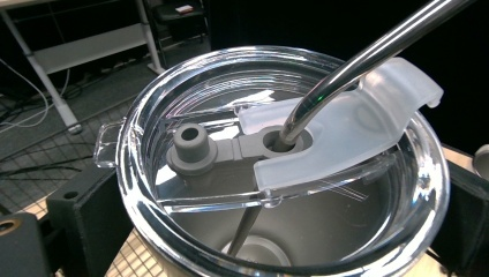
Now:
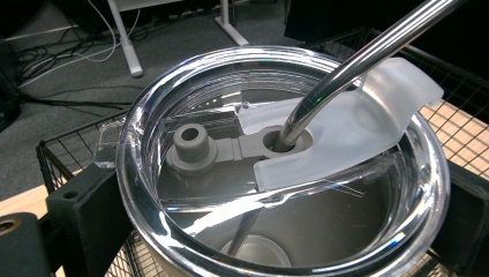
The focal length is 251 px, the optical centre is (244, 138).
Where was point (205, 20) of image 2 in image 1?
[139, 68]
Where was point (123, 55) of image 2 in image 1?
[59, 115]
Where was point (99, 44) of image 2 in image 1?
[30, 109]
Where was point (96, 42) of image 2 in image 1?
[26, 107]
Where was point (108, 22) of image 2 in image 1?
[37, 86]
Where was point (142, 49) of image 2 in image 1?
[78, 105]
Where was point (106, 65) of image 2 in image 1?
[41, 128]
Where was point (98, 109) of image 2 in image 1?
[37, 173]
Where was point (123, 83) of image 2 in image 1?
[62, 142]
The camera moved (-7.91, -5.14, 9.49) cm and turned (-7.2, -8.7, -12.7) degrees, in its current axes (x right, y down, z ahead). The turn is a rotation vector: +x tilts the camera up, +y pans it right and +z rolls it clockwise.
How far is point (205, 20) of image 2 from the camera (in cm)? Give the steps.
Same point in image 1: (139, 68)
Lens distortion: small
With the camera's turn undone = (139, 68) rotated by (7.2, 8.7, 12.7) degrees = (198, 19)
Disparity in x = 198 - 205 = -7 px, too small to triangulate
Depth ≈ 202.7 cm
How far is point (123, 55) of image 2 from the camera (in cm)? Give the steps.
Same point in image 1: (59, 115)
Lens distortion: small
With the camera's turn undone = (59, 115) rotated by (7.2, 8.7, 12.7) degrees = (120, 53)
Disparity in x = 120 - 123 = -3 px, too small to triangulate
Depth ≈ 167.6 cm
